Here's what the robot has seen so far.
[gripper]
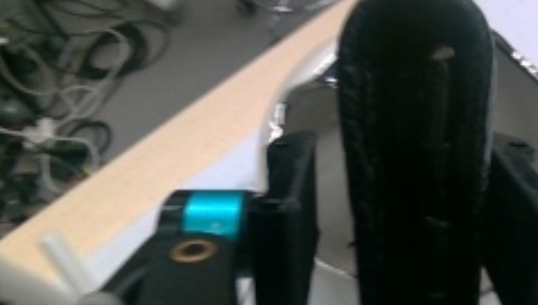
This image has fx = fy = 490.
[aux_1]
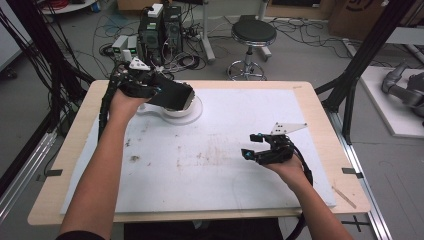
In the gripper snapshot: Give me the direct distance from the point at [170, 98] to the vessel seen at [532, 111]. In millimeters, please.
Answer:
1174 millimeters
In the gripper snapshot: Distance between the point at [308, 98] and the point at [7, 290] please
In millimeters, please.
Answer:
119 millimeters
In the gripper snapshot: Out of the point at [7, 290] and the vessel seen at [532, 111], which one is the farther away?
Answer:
The vessel seen at [532, 111]
